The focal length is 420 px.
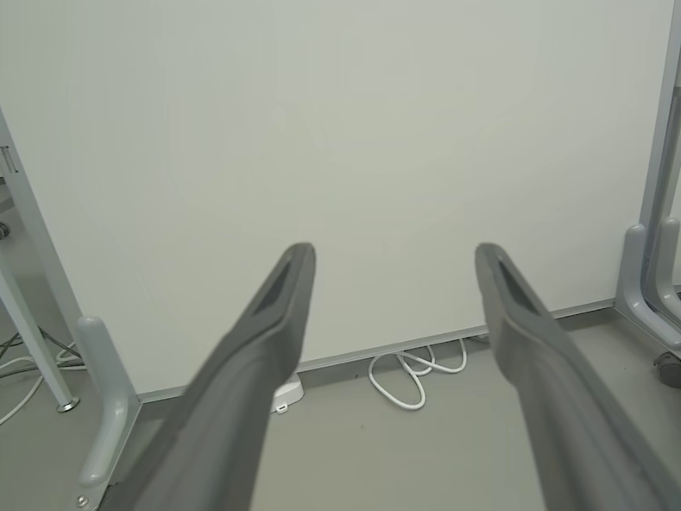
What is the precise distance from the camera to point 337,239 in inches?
27.25

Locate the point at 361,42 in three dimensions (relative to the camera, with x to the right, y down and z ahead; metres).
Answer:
(0.028, -0.292, 0.561)

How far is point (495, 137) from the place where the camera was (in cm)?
63.1

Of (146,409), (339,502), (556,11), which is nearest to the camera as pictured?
(556,11)

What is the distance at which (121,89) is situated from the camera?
22.63 inches

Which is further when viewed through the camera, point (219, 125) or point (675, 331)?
point (675, 331)

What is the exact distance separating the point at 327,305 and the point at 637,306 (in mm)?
614

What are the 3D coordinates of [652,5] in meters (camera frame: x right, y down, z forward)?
(0.478, -0.386, 0.549)

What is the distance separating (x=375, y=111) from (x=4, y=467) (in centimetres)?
87.5

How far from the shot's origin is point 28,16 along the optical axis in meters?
0.53

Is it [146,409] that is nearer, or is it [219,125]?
[219,125]

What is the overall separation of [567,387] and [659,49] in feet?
2.60

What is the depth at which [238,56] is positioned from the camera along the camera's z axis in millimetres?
562

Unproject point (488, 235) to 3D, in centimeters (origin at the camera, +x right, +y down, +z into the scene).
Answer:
(26.0, -3.5, 70.9)

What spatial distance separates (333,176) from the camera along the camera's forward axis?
0.64 metres

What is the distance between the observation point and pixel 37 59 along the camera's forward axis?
1.817 feet

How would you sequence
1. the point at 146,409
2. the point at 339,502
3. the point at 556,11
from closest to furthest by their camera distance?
the point at 556,11, the point at 339,502, the point at 146,409

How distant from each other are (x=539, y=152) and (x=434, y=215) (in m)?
0.20

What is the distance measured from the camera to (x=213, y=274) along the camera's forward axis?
705 millimetres

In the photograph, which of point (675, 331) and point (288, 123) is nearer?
point (288, 123)

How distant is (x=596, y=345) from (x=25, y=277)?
5.328 ft

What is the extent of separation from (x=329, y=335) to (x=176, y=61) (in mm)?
488

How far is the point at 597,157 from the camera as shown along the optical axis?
0.66 meters
